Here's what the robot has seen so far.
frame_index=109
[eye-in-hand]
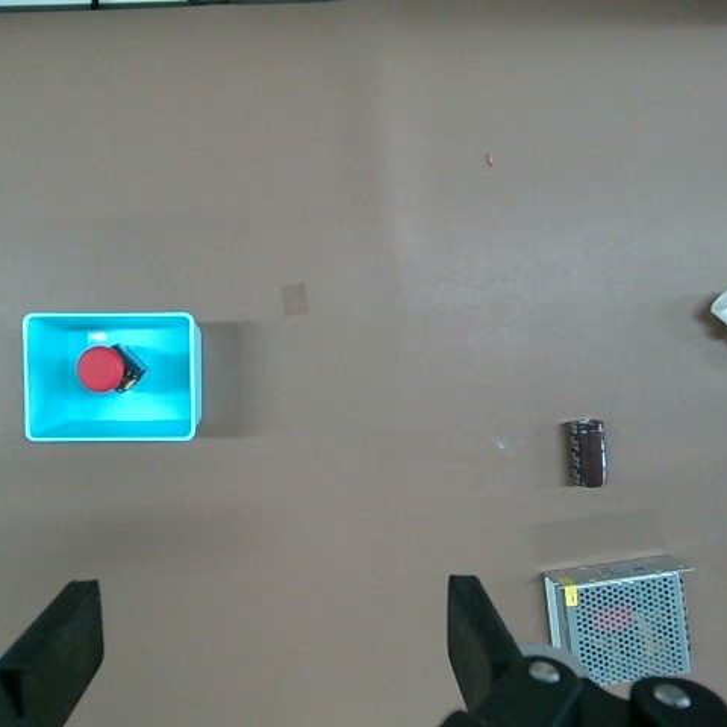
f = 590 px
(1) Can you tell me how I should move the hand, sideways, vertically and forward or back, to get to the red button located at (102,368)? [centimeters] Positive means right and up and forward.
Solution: (-16.4, 3.5, 31.9)
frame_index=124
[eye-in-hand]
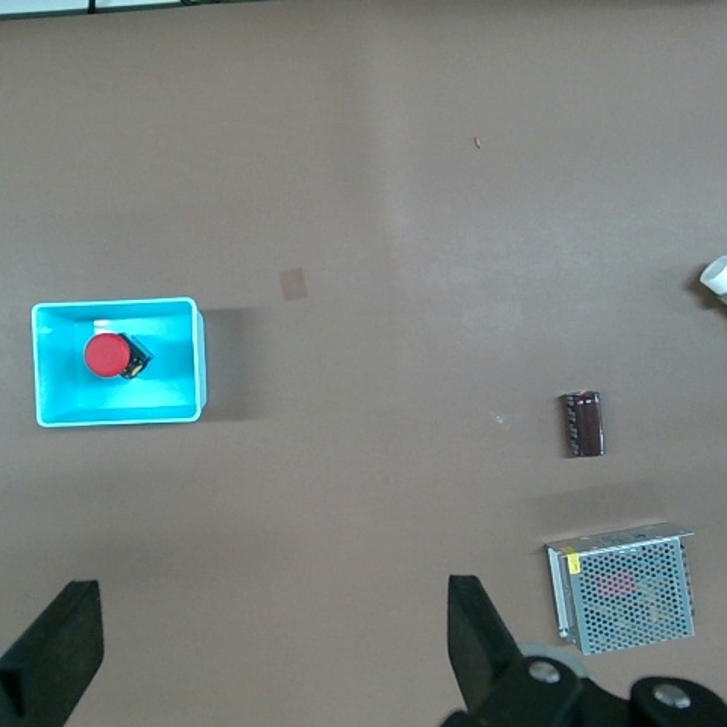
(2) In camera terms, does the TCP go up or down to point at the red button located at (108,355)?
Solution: up
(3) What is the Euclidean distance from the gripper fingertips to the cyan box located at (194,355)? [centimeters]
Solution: 37.5
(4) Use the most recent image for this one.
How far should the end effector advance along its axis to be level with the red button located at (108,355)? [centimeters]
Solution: 33.8
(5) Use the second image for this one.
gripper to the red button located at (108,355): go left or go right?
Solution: left
